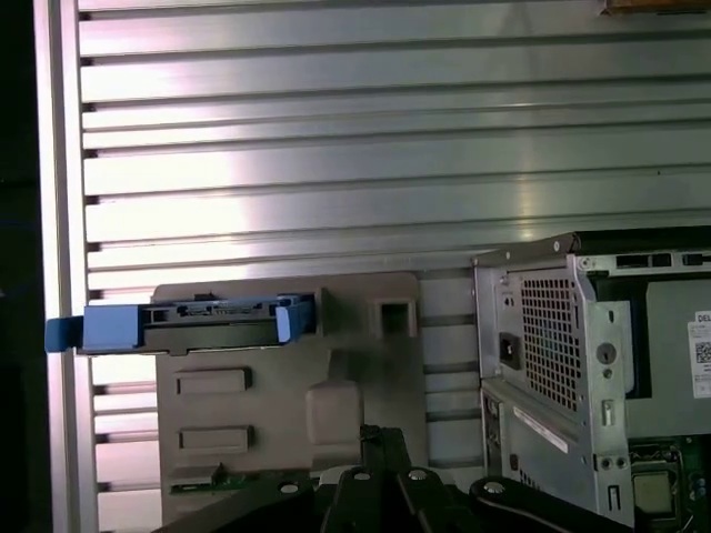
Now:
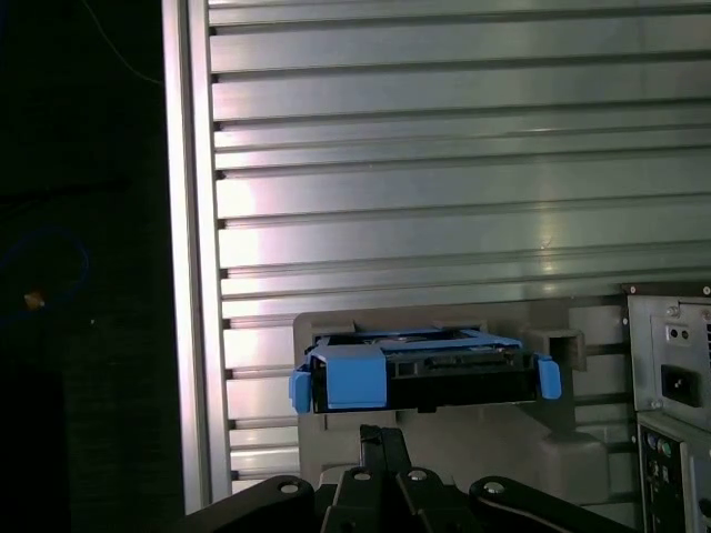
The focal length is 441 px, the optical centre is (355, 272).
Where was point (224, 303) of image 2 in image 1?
[91, 275]
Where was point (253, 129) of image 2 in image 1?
[120, 110]
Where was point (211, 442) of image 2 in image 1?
[77, 408]
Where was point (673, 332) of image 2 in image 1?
[506, 300]
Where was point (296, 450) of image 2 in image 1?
[157, 415]
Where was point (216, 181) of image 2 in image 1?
[84, 159]
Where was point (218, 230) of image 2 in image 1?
[85, 206]
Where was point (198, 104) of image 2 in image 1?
[67, 86]
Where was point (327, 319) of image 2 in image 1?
[184, 289]
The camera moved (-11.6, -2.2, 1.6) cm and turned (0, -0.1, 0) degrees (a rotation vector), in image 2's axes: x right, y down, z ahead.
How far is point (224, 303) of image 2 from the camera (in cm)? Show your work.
In image 1: (91, 275)
Lens distortion: small
Without the rotation = (91, 275) rotated by (0, 0.1, 0) degrees = (92, 275)
Shift in x = 92 - 224 = -132 px
Pixels from centre = 92 - 355 = -263 px
Depth = (focal length * move right - pixels from centre * move ahead) / shift = (441 * (-11.6) - (-263) * 1.6) / (-132) = (-5115.6 - (-420.8)) / (-132) = -4694.8 / (-132) = 35.6 cm
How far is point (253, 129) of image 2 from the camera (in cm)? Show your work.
In image 1: (120, 110)
Lens distortion: small
Without the rotation = (120, 110) rotated by (0, 0.1, 0) degrees = (121, 110)
Shift in x = 121 - 253 = -132 px
Pixels from centre = 121 - 355 = -234 px
Depth = (focal length * move right - pixels from centre * move ahead) / shift = (441 * (-11.6) - (-234) * 1.6) / (-132) = (-5115.6 - (-374.4)) / (-132) = -4741.2 / (-132) = 35.9 cm
